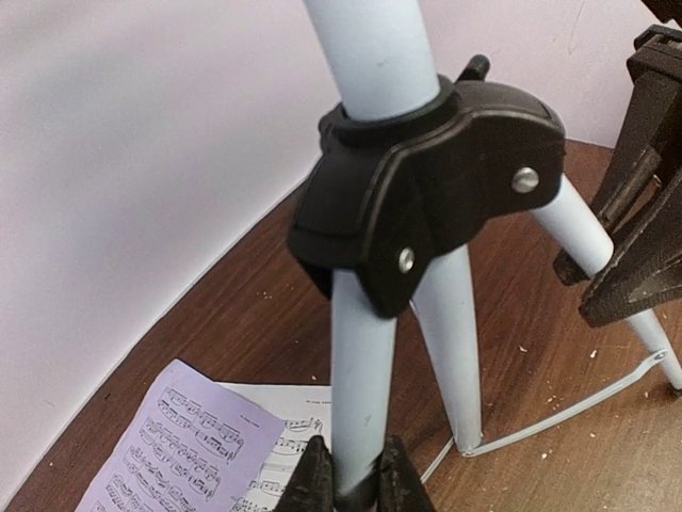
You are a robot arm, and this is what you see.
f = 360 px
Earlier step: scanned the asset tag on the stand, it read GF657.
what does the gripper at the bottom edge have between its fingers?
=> looks like a pale tubular stand leg
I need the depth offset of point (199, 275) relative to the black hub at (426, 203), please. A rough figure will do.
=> 48 cm
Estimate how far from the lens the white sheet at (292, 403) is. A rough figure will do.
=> 34 cm
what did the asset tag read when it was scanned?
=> GF657
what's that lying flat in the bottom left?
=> It's a couple of overlapping pages of sheet music.
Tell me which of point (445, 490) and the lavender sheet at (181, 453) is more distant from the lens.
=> the lavender sheet at (181, 453)
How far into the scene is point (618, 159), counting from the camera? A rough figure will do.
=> 9 cm
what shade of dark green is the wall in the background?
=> not green, it's a pale whitish lilac
